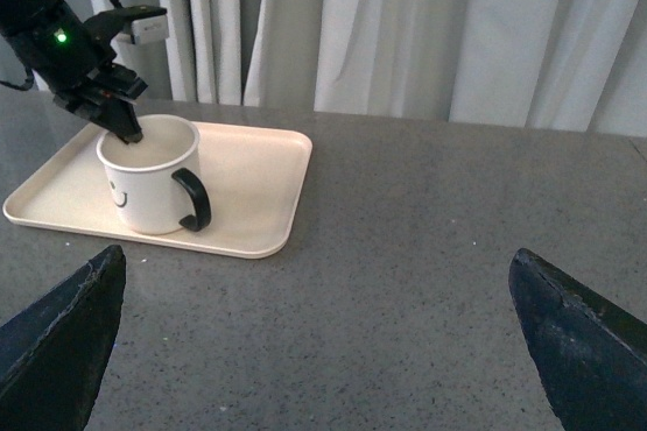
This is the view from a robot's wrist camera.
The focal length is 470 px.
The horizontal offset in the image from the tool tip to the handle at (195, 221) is 9 cm to the left.
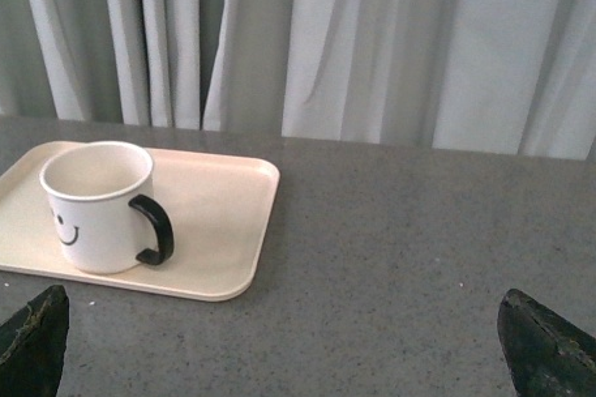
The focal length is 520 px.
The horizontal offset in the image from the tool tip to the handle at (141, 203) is 9 cm to the left.
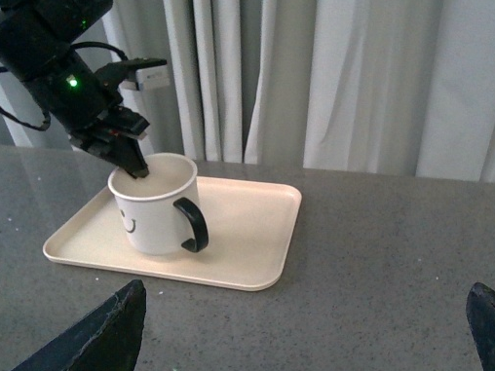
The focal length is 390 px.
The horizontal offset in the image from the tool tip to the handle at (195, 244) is 10 cm to the left.
